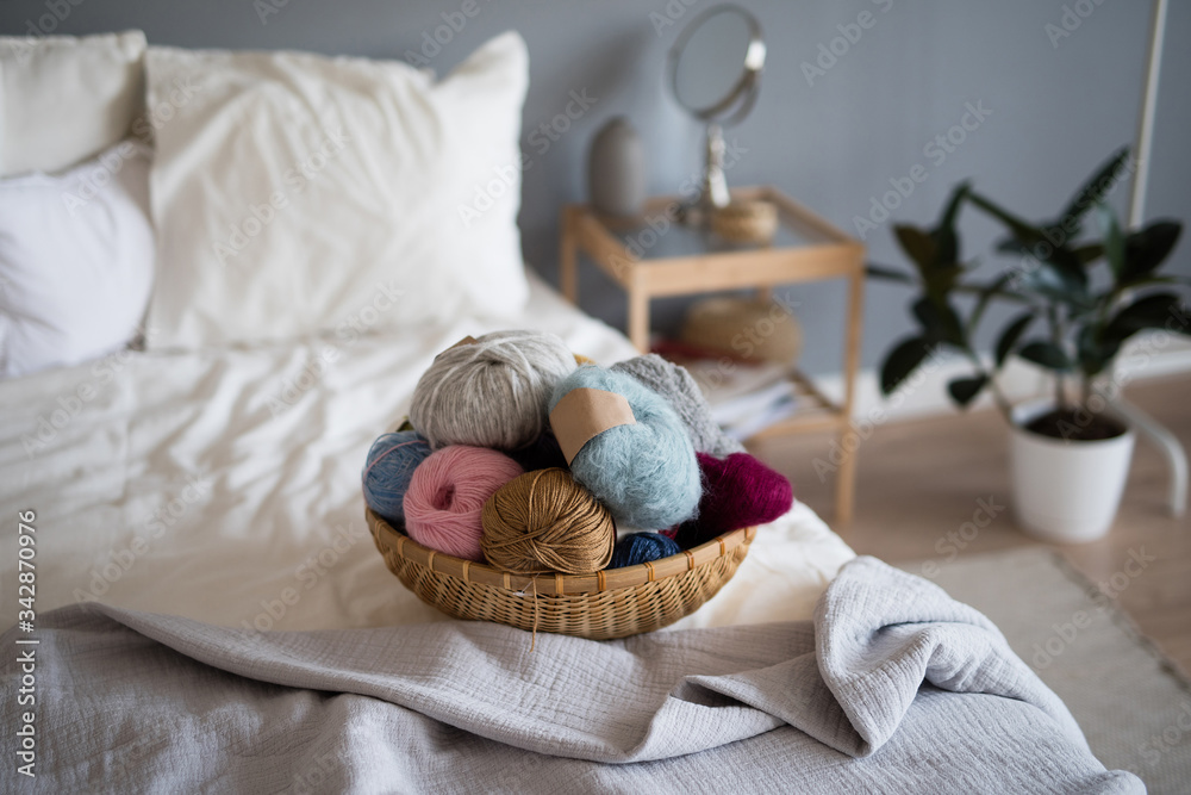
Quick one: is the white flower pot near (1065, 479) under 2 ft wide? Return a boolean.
True
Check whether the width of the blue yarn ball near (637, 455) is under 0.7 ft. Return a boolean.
True
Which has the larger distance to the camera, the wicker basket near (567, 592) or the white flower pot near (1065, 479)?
white flower pot
